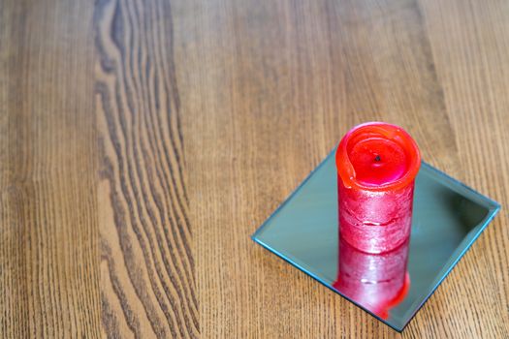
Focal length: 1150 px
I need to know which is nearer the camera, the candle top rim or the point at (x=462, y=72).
the candle top rim
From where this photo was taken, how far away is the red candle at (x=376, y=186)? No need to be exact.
88 cm
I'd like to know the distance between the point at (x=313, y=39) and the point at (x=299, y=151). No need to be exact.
15 cm
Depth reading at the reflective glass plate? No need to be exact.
97 cm
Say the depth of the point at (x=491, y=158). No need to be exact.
103 cm
